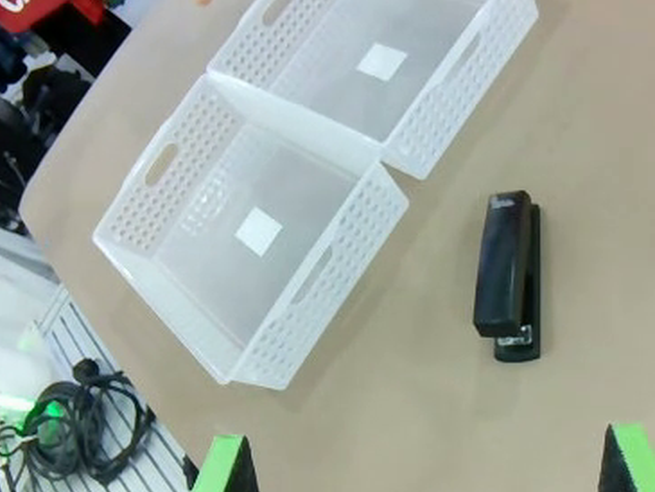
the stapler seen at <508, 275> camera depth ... 16 inches
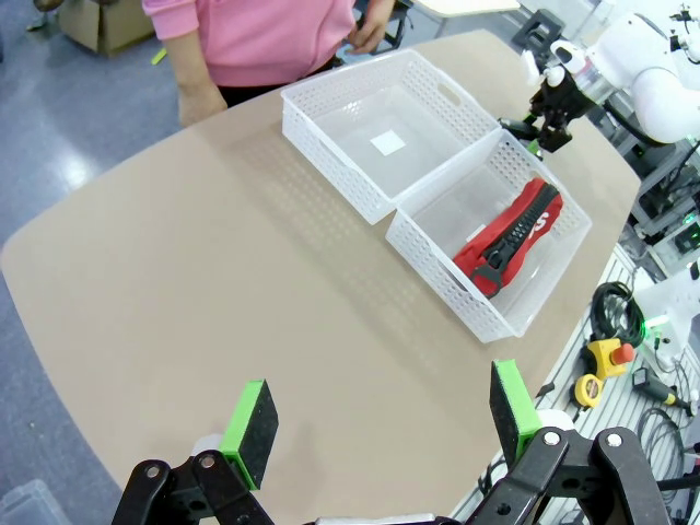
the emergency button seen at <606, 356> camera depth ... 26 inches
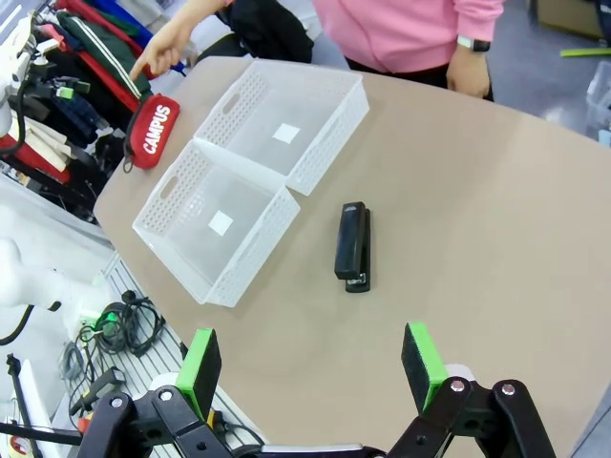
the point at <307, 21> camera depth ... 96 inches
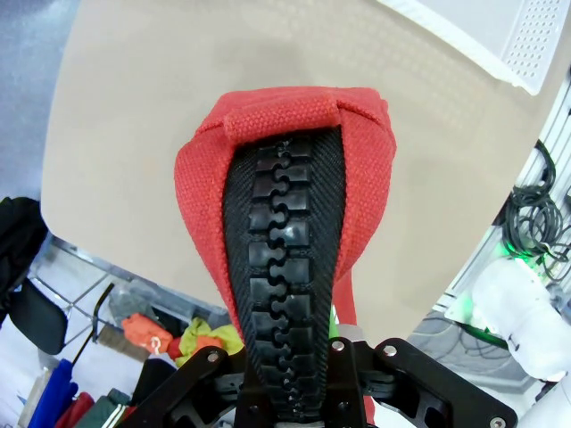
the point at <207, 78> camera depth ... 12 inches
